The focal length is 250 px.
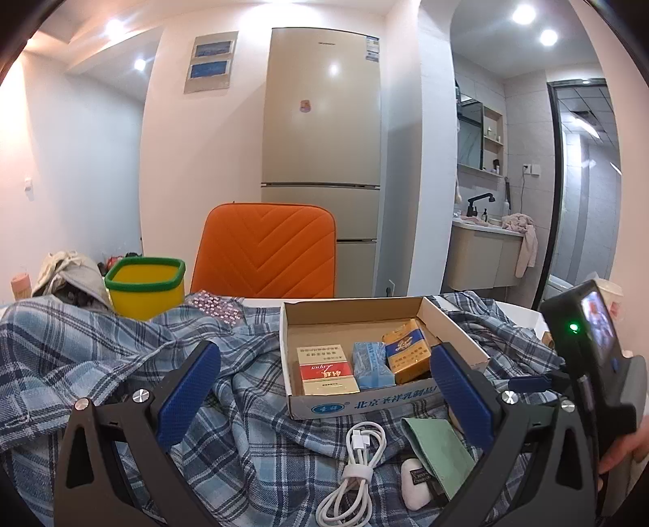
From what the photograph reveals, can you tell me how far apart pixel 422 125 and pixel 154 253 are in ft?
6.01

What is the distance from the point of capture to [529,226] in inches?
51.82

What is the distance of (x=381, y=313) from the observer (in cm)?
39.8

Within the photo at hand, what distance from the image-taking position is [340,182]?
102.0 cm

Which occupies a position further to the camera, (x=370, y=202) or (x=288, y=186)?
(x=370, y=202)

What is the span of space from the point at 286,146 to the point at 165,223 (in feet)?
3.38

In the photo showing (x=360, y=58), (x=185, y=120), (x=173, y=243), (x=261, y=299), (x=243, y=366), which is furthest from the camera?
(x=173, y=243)

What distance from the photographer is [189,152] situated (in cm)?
127.8

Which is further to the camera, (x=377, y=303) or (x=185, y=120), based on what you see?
(x=185, y=120)

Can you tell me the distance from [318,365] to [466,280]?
4.727 feet

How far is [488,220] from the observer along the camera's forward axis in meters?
1.68

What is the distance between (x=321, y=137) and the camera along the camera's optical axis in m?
0.94

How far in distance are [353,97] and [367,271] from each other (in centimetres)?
81.5

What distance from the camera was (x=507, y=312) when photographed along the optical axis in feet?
1.44

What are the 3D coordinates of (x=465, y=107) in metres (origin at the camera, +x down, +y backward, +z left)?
(-1.281, -1.401, -1.113)

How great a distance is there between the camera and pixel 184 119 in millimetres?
1197

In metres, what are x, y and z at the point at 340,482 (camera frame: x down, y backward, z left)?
(0.164, -0.140, -0.014)
